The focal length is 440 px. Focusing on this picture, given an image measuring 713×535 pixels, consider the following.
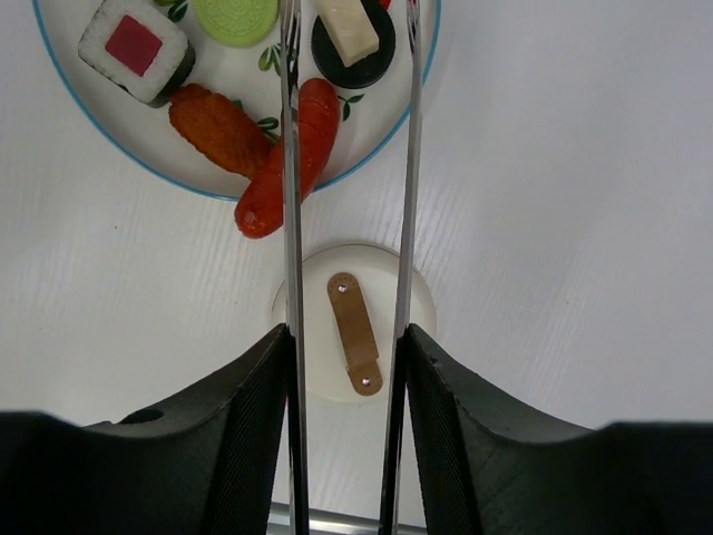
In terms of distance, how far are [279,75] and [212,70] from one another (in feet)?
0.120

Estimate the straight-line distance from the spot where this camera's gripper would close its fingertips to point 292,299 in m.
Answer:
0.122

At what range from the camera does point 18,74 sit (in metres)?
0.236

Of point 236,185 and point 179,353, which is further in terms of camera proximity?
point 179,353

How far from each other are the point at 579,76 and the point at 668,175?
9.4 centimetres

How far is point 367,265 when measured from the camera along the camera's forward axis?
265 mm

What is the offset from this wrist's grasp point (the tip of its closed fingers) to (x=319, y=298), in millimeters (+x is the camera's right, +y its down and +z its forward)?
(-19, -4, 114)

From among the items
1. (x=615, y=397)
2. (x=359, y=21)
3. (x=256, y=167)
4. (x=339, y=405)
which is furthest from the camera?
(x=615, y=397)

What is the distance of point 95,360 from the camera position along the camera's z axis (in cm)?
28.2

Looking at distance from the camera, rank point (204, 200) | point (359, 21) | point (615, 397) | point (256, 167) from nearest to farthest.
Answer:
point (359, 21)
point (256, 167)
point (204, 200)
point (615, 397)

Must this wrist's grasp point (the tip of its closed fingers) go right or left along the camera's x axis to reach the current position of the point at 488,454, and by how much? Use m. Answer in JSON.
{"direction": "right", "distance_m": 0.022}

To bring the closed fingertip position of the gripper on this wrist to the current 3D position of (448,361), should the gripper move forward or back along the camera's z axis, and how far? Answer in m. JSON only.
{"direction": "back", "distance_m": 0.038}

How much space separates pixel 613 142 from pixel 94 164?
321 mm

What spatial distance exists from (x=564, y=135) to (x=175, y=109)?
233 millimetres

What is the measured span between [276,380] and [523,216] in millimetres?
221

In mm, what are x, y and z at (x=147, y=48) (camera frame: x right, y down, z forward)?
(-102, -109, 212)

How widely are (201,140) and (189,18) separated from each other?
66mm

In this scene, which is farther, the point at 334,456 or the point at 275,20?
the point at 334,456

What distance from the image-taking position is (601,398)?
13.08 inches

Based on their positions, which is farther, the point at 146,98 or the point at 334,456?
the point at 334,456

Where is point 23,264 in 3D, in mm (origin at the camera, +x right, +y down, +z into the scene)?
(-202, -4, 262)

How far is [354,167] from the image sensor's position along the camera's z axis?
24.8 centimetres

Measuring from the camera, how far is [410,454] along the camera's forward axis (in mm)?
326

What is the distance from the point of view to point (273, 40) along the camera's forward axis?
0.240m

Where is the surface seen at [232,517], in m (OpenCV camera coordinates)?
(-0.023, 0.046, 0.081)

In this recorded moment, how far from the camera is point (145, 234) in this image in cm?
26.5

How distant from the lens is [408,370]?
144 millimetres
